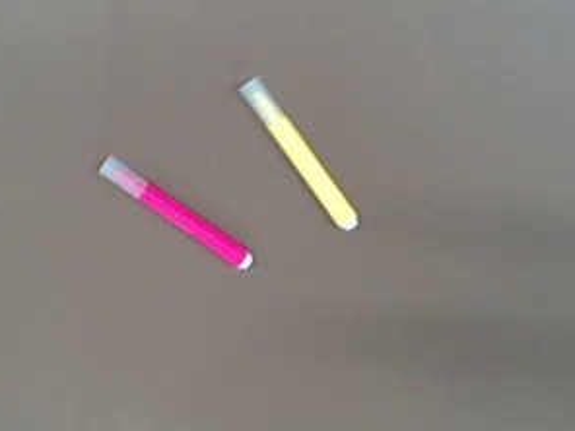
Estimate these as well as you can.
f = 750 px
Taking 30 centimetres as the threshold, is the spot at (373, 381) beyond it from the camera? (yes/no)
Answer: Yes
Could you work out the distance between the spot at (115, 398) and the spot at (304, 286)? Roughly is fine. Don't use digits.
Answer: Eighteen centimetres
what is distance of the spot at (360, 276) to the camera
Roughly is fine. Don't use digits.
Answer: Fifty-eight centimetres
